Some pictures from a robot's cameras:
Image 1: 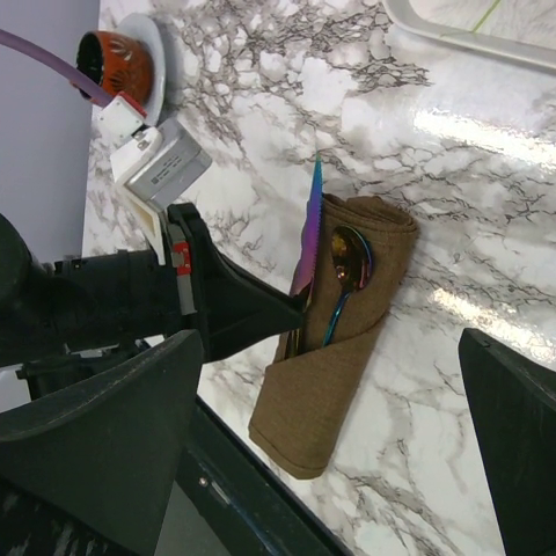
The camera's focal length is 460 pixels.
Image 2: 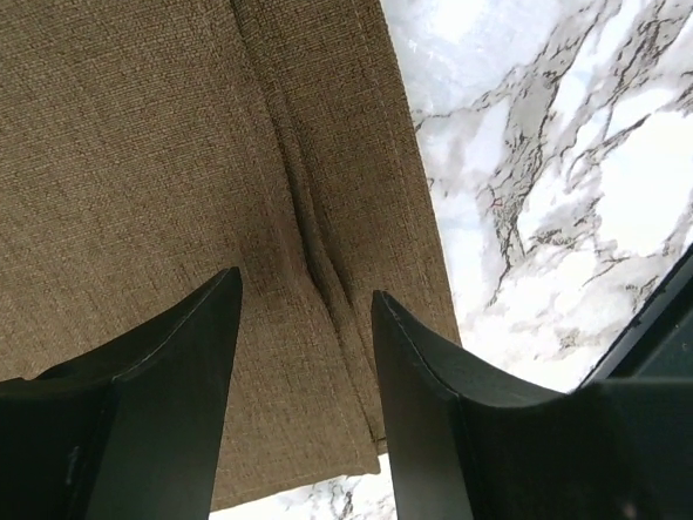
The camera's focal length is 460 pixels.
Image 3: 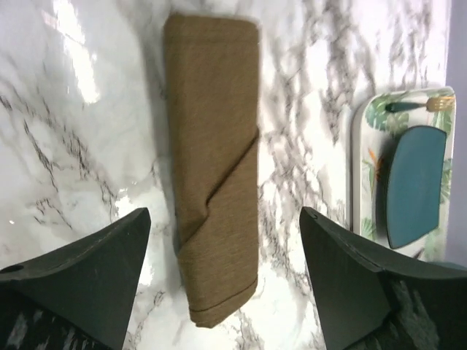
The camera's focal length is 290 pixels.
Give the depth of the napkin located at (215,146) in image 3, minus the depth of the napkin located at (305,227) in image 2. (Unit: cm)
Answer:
7 cm
